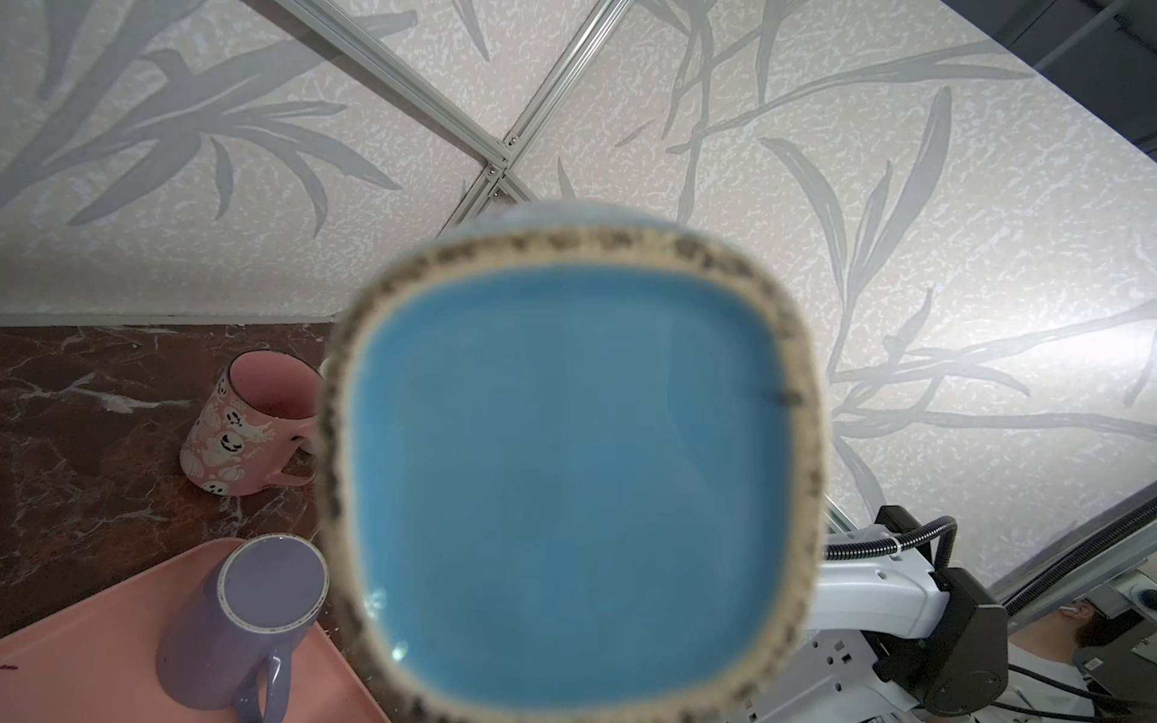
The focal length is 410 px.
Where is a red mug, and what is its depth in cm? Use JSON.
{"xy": [259, 415], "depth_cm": 36.2}
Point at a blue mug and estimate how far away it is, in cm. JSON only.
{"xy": [235, 634], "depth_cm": 27.3}
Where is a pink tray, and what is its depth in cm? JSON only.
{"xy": [94, 651], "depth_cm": 28.2}
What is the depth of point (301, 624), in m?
0.299
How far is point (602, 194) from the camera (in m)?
0.729
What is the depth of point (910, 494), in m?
0.621
